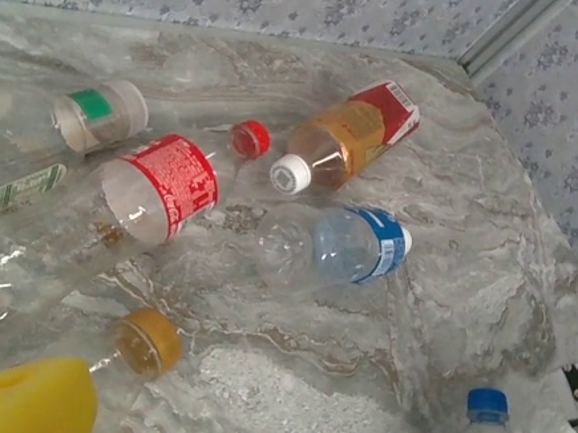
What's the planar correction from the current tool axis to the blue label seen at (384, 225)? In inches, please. 1.2 to the right / 5.1 down
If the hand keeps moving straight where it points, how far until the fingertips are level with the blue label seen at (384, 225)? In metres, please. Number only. 0.293
